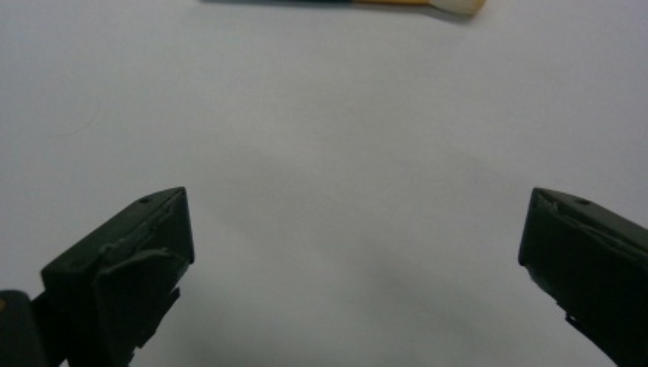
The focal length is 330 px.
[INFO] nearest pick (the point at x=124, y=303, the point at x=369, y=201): the point at x=124, y=303
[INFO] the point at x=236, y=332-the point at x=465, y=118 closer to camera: the point at x=236, y=332
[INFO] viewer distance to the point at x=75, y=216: 16.8 centimeters
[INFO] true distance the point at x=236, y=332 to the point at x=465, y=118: 15.2 centimeters
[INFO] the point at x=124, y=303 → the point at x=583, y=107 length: 21.2 centimeters
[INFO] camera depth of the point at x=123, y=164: 17.7 centimeters
